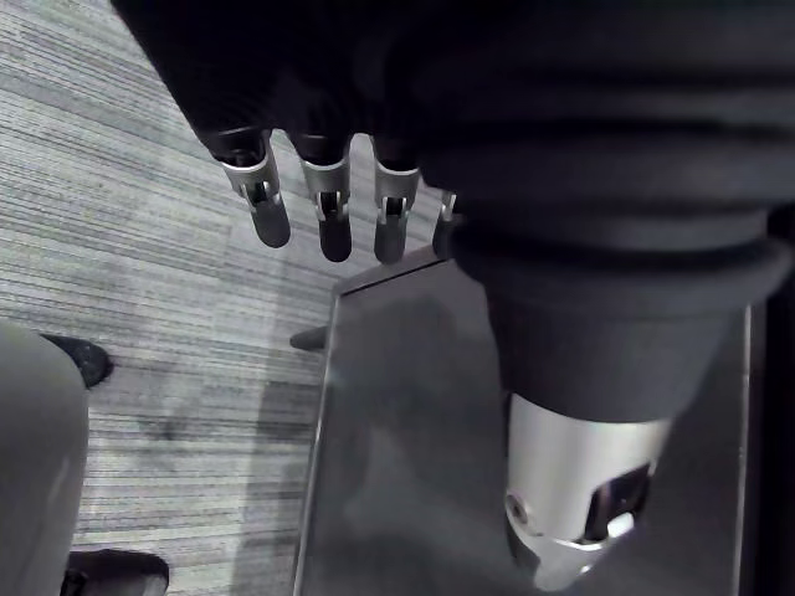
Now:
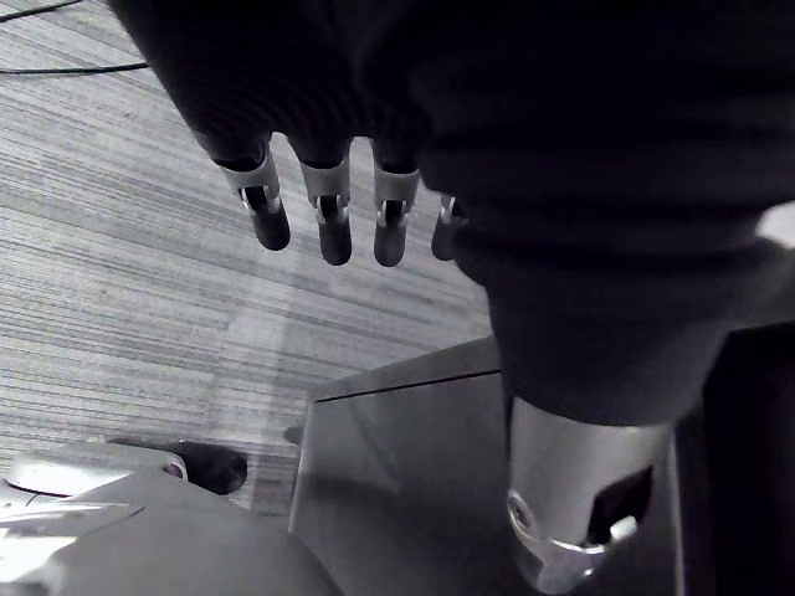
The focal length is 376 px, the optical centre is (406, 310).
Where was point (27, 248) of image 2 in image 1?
[15, 132]
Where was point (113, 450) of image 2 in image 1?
[126, 349]
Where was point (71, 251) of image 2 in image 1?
[61, 138]
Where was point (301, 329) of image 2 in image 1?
[303, 239]
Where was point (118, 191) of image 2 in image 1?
[107, 73]
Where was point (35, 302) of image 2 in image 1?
[29, 192]
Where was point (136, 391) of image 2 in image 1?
[143, 292]
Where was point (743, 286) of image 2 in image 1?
on the gripper
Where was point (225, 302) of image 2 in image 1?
[226, 205]
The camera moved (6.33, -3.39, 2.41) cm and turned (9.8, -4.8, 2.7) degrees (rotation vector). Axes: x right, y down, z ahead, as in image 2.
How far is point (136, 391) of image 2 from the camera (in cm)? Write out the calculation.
Match in image 1: (143, 292)
Lens distortion: small
With the camera's turn undone = (143, 292) rotated by (-9.8, 4.8, -2.7) degrees = (186, 367)
Parallax in x = 186 − 136 = 50 px
Pixels from centre = 186 − 406 = -220 px
Depth = (focal length × move right − pixels from centre × move ahead) ÷ parallax = (376 × 6.33 − (-220) × 2.41) ÷ 50 = (2380.08 − (-530.2)) ÷ 50 = 2910.28 ÷ 50 = 58.2 cm
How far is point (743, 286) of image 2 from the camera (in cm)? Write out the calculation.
Match in image 1: it moves with the camera, so can't triangulate
Estimated depth ≈ 4.8 cm
